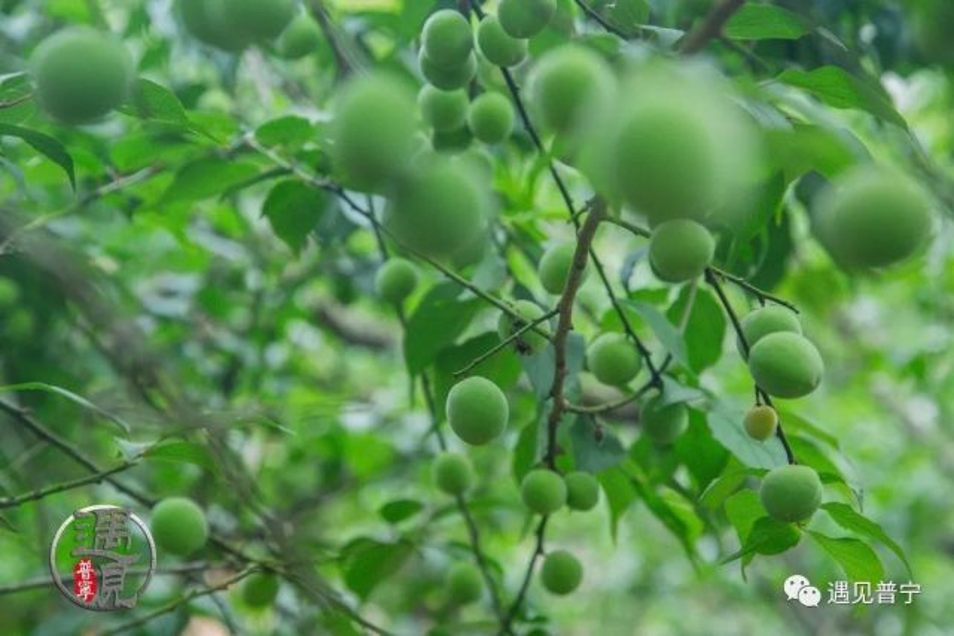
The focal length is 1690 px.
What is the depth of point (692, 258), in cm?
47.6
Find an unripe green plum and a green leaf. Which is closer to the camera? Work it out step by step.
Unripe green plum: pixel (872, 218), depth ≈ 42.4 cm
Green leaf: pixel (844, 91), depth ≈ 56.7 cm
Compare the depths: 42.4 < 56.7
Closer: unripe green plum
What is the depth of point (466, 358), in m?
0.69
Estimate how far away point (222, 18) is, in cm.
48.9
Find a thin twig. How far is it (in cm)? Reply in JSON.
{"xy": [746, 353], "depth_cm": 58.5}
